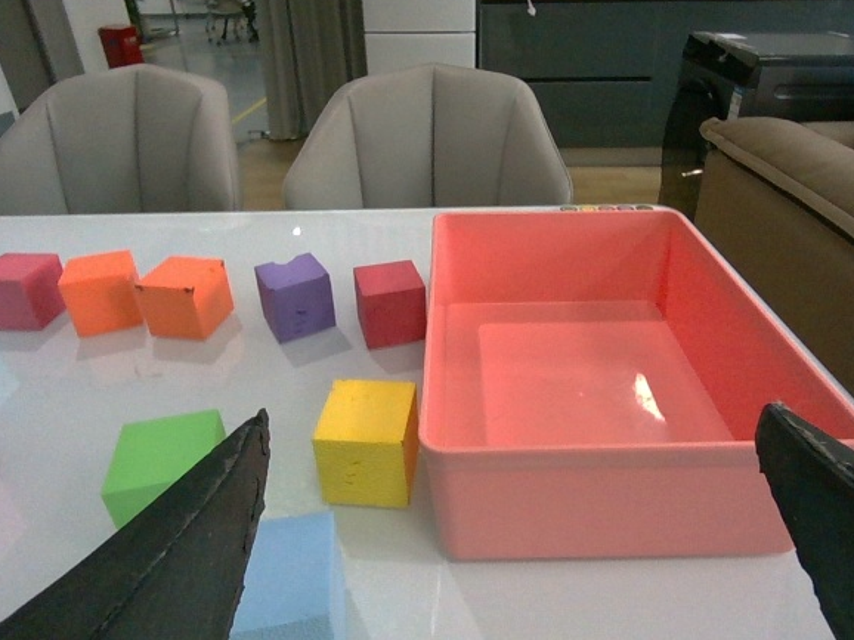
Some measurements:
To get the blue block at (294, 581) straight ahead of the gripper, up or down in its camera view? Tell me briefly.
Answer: Needs to go down.
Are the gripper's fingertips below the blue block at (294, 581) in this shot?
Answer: No.
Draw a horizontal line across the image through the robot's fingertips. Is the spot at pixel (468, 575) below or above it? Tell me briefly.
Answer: The spot at pixel (468, 575) appears below the robot's fingertips in the image.
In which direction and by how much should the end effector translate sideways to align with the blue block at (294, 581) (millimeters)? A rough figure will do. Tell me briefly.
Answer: 80 mm left or so.
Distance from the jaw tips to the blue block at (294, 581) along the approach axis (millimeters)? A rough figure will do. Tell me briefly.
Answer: 100 mm more.
